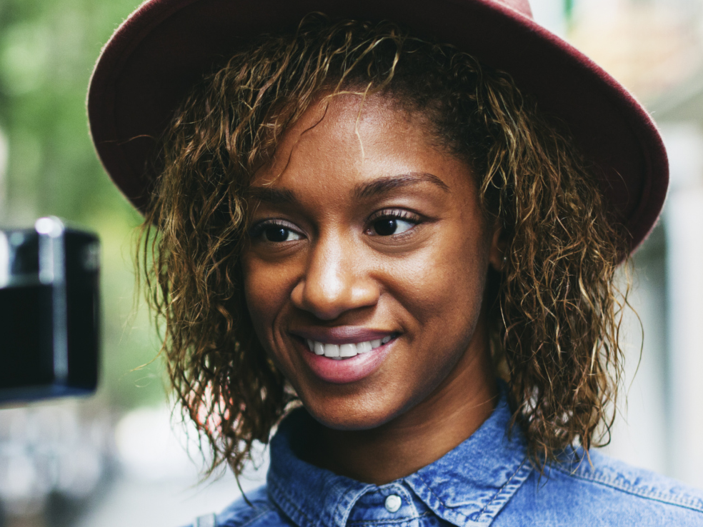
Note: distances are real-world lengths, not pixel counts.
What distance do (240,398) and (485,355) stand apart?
1.15 feet

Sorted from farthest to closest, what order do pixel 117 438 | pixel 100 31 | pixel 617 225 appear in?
pixel 117 438 > pixel 100 31 > pixel 617 225

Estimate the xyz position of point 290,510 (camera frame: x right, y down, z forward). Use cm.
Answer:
(-8, 31, 170)

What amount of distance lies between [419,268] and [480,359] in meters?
0.24

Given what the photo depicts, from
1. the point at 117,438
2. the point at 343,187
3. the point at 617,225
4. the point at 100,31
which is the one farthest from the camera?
the point at 117,438

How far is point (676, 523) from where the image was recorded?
163 centimetres

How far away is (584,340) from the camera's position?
5.69 ft

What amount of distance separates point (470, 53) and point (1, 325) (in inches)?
26.5

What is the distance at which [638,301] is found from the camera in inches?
644

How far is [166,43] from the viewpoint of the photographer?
1.74 m

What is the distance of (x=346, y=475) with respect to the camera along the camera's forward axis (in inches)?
67.3

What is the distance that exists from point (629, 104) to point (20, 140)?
14.0 meters

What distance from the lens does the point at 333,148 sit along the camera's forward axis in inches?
61.7

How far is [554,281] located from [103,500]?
27620mm

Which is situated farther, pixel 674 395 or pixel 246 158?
pixel 674 395

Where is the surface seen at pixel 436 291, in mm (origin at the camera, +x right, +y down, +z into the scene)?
(98, 33, 1578)

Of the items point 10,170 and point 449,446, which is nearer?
point 449,446

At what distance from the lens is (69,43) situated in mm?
14728

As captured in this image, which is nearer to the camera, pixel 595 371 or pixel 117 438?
pixel 595 371

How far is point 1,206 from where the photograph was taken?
588 inches

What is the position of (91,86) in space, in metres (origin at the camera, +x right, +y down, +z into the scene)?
(-0.35, -0.24, 1.79)

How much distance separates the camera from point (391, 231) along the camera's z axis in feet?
5.16

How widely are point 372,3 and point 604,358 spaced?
553 mm
